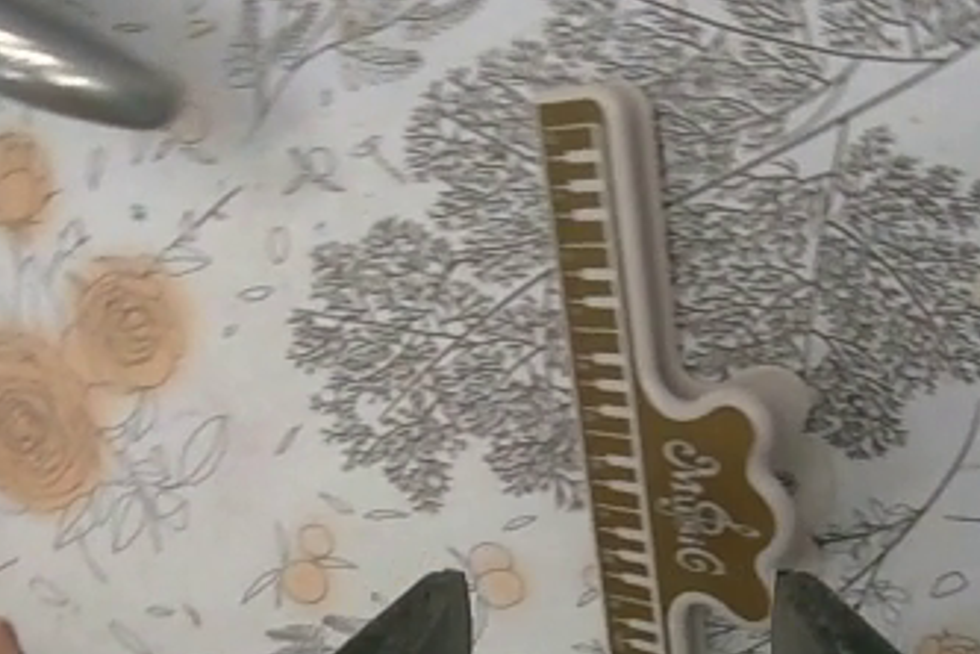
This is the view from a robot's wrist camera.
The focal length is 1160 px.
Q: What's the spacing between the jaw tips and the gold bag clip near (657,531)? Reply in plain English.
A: Something like 68 mm.
